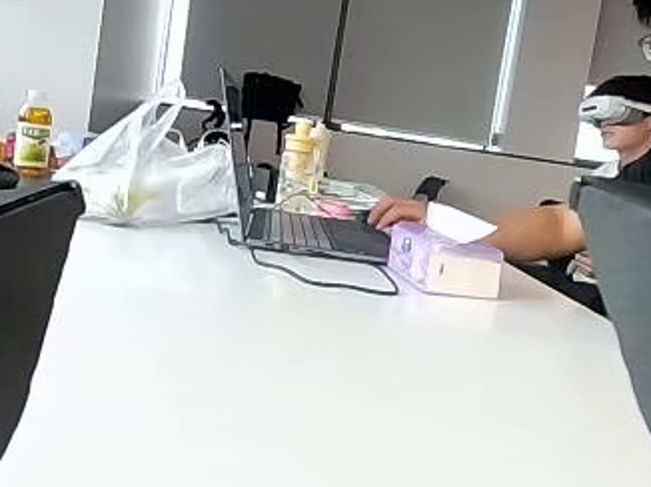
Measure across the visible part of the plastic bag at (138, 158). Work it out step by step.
Real size ≈ 17.2 cm
Edge pixels: (112, 125), (188, 220)
Size in pixels = √((188 − 112)² + (220 − 125)²) = 122 px
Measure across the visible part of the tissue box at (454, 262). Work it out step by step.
Real size ≈ 14.0 cm
Edge pixels: (390, 253), (499, 269)
Size in pixels = √((499 − 390)² + (269 − 253)²) = 110 px
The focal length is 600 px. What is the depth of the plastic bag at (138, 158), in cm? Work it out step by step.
Depth = focal length × real size / size in pixels = 600 × 17.2 / 122 = 84.6 cm
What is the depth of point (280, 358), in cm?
43.3
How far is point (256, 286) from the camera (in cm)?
61.8
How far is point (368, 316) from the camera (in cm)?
56.5
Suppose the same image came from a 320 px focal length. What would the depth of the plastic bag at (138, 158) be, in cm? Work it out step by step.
Depth = focal length × real size / size in pixels = 320 × 17.2 / 122 = 45.1 cm
